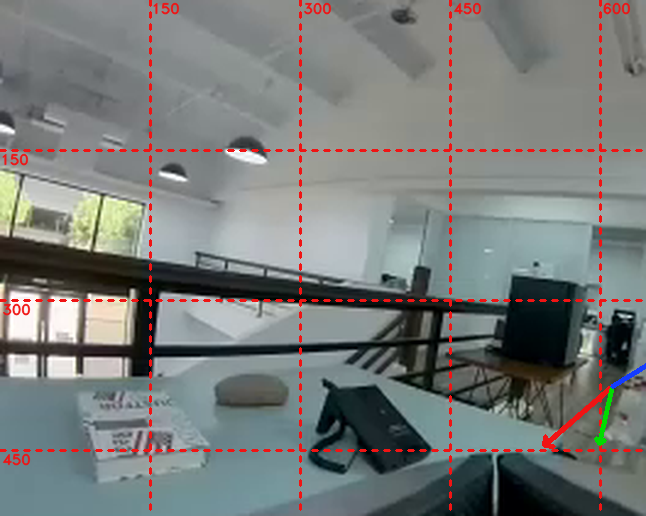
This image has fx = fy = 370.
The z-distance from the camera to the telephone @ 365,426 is 2.1 ft.
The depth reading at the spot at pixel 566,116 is 10.0 ft.
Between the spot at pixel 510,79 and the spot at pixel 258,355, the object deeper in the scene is the spot at pixel 510,79.
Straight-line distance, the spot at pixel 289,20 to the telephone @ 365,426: 15.1 ft.
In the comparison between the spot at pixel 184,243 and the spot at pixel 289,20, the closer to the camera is the spot at pixel 289,20.
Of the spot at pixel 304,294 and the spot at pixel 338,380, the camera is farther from the spot at pixel 304,294.
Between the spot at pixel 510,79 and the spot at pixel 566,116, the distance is 2.9 ft.
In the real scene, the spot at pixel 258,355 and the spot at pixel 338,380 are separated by 1.0 ft, point to point.
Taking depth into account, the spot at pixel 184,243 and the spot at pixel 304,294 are 22.3 ft apart.
